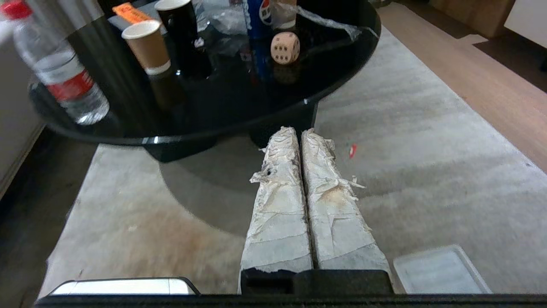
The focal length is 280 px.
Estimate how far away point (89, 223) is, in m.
0.910
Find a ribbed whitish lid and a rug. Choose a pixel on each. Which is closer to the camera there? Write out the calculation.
Ribbed whitish lid: at (440, 270), depth ≈ 68.1 cm
Rug: at (427, 141), depth ≈ 96.6 cm
Comparison: 68.1 < 96.6
Closer: ribbed whitish lid
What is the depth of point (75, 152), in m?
1.154
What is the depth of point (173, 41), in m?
0.726
